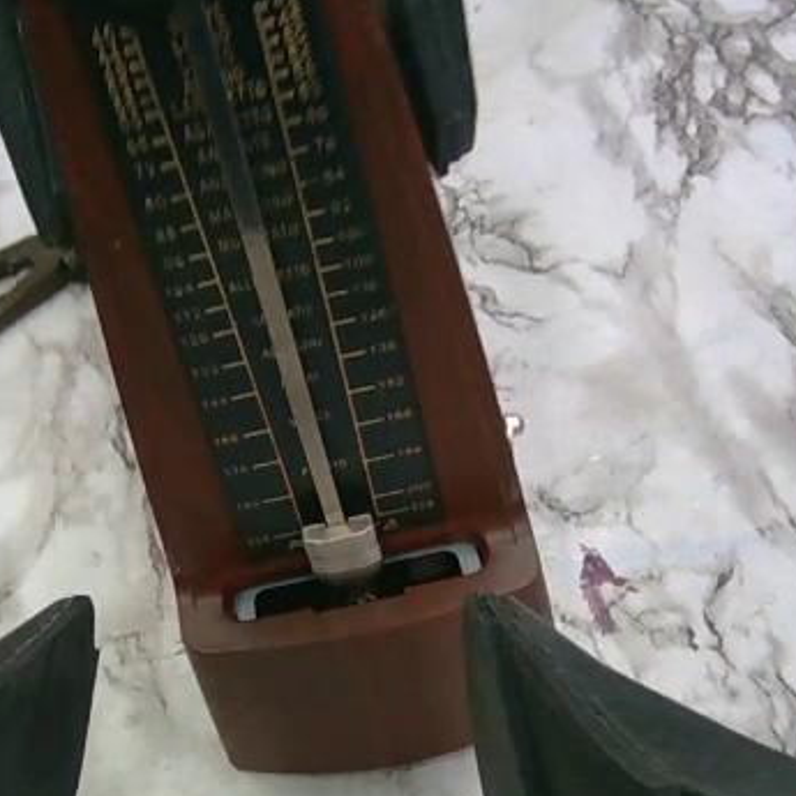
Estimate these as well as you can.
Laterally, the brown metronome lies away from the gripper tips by 0.003 meters right.
